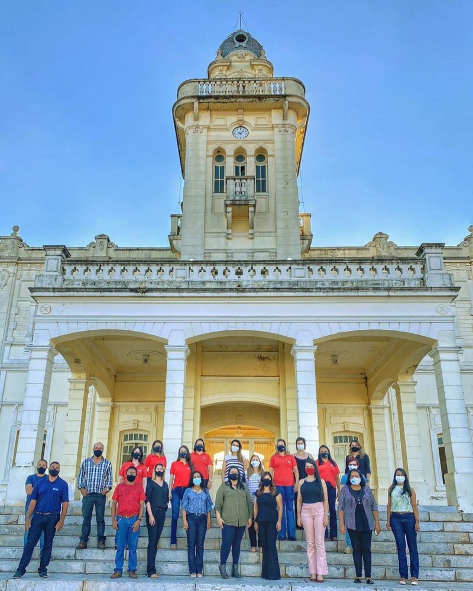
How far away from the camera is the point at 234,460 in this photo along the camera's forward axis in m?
9.73

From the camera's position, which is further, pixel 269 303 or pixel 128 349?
pixel 128 349

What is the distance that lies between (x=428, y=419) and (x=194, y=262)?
11.4 metres

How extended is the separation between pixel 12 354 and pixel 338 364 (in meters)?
12.5

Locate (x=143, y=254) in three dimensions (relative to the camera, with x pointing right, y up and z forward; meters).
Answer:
(-3.92, 1.74, 23.16)

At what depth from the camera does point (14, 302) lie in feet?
72.2

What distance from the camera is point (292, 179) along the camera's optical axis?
752 inches

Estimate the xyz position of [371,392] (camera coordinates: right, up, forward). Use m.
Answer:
(4.29, -3.10, 17.44)

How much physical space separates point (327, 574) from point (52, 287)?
915cm

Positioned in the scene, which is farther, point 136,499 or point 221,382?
point 221,382

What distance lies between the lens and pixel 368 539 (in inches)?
308

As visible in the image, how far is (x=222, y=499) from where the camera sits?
27.1 ft

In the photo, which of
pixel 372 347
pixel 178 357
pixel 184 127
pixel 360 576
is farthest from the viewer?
pixel 184 127

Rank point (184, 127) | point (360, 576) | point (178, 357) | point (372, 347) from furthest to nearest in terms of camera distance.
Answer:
point (184, 127) → point (372, 347) → point (178, 357) → point (360, 576)

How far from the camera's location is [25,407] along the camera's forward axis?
12695mm

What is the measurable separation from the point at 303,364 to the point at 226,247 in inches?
256

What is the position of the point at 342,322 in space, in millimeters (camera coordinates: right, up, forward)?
(2601, -659, 13406)

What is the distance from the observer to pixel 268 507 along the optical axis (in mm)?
8094

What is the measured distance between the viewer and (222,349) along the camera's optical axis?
1653cm

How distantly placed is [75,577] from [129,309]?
22.6 ft

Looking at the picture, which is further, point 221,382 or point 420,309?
point 221,382

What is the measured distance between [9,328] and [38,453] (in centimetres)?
1034

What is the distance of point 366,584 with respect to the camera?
7504mm
